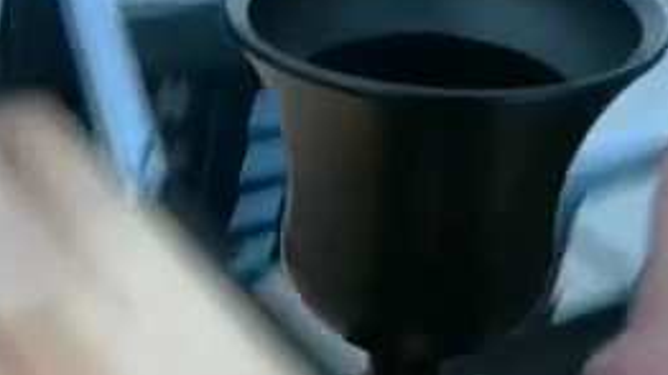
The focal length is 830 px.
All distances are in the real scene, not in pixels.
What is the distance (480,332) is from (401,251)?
14 mm

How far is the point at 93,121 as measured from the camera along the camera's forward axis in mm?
461

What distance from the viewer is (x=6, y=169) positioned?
421mm

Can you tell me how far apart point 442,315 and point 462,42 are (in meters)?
0.032

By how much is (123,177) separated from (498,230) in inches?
14.88

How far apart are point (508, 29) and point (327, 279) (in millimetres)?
35

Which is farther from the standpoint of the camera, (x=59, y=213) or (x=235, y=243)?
(x=235, y=243)

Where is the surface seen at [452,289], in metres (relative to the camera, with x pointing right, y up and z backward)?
(0.011, -0.010, -0.080)

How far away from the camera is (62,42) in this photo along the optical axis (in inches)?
18.26

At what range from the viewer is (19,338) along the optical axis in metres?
0.323

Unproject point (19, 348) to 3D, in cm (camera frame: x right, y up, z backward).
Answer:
(-12.4, -6.3, -31.7)

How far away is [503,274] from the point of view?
0.081 meters

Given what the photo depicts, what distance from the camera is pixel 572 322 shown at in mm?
767

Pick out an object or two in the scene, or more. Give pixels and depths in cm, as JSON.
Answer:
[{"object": "stemmed holder", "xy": [442, 136], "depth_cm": 7.1}]

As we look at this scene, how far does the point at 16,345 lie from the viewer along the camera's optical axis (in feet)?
1.043

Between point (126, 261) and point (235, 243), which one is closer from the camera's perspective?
point (126, 261)

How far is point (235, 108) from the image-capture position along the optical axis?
0.576 meters
